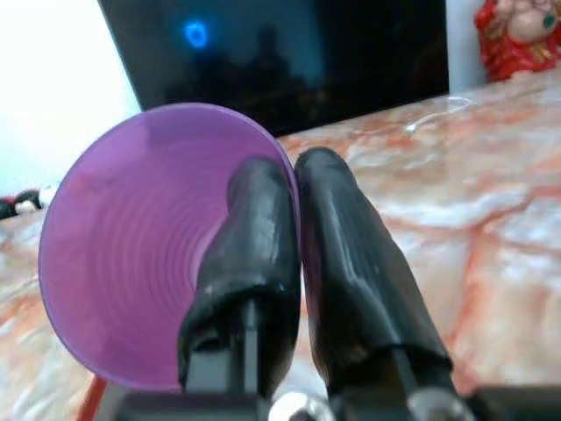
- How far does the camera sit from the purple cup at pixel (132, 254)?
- 0.121 m.
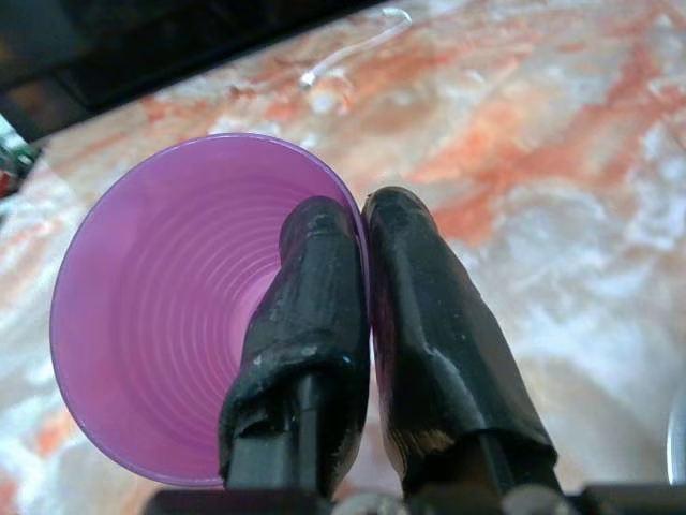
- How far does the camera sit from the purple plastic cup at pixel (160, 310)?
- 0.129 m.
